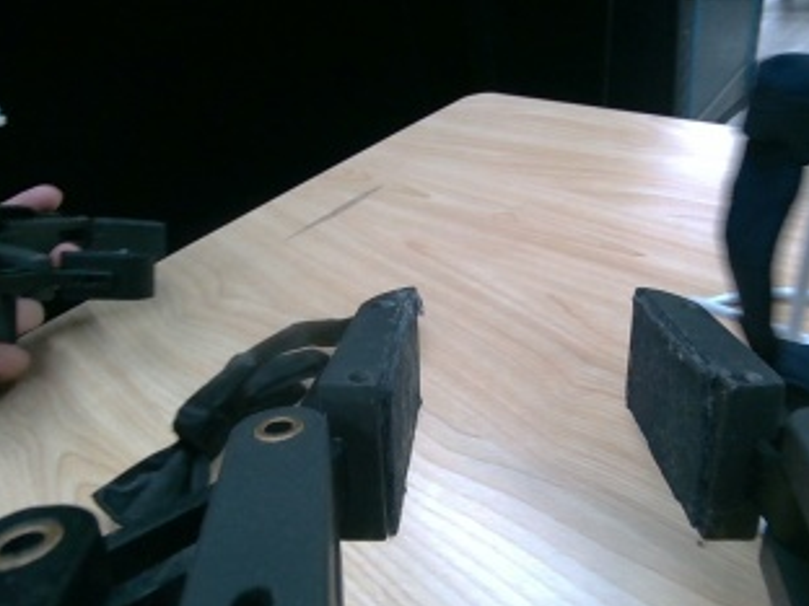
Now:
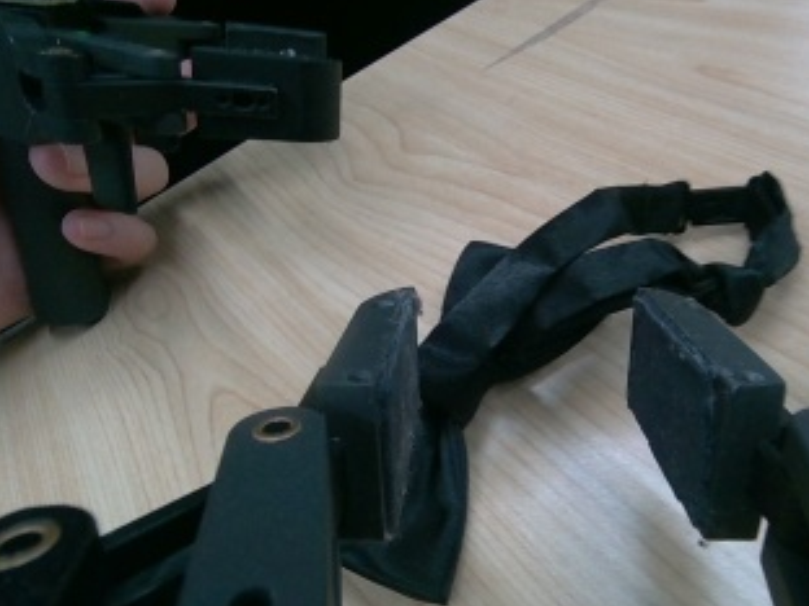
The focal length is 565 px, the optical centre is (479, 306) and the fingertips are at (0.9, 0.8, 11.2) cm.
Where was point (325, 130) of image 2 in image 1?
[144, 292]
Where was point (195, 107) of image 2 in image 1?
[60, 283]
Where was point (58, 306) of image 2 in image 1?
out of view
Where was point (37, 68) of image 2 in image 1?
out of view
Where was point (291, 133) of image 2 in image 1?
[121, 295]
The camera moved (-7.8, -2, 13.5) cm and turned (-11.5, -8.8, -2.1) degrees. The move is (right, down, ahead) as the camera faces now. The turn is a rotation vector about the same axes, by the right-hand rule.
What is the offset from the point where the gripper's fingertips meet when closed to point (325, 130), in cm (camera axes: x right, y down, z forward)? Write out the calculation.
In image 1: (144, 292)
Lens distortion: small
Corrected for the turn = (144, 292) rotated by (11.5, 8.8, 2.1) degrees = (248, 171)
Parallax in x = 248 - 325 = -77 px
Pixels from centre = 248 - 479 = -231 px
Depth = (focal length × move right - pixels from centre × move ahead) / parallax = (565 × (-7.8) - (-231) × 13.5) / (-77) = (-4407 - (-3118.5)) / (-77) = -1288.5 / (-77) = 16.7 cm
Right of the camera = (x - centre x) × depth / focal length = (325 - 479) × 16.7 / 565 = -4.6 cm
Down from the camera = (y - centre y) × depth / focal length = (130 - 306) × 16.7 / 565 = -5.2 cm
From the fingertips = (right, down, depth) - fingertips = (-4.6, -5.2, 16.7) - (0.9, 0.8, 11.2) = (-5.5, -6.0, 5.5) cm
Would closing now pinch that exact spot? no
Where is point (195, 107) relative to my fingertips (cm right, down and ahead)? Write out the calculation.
In image 1: (60, 283)
Lens distortion: small
Corrected for the turn = (60, 283) rotated by (11.5, 8.8, 2.1) degrees = (175, 161)
Parallax in y = 161 - 107 = 54 px
Pixels from centre = 161 - 306 = -145 px
Depth = (focal length × move down - pixels from centre × move ahead) / parallax = (565 × (-2) - (-145) × 13.5) / 54 = (-1130 - (-1957.5)) / 54 = 827.5 / 54 = 15.3 cm
Right of the camera = (x - centre x) × depth / focal length = (195 - 479) × 15.3 / 565 = -7.7 cm
Down from the camera = (y - centre y) × depth / focal length = (107 - 306) × 15.3 / 565 = -5.4 cm
From the fingertips = (right, down, depth) - fingertips = (-7.7, -5.4, 15.3) - (0.9, 0.8, 11.2) = (-8.6, -6.2, 4.1) cm
Would closing now pinch that exact spot? no
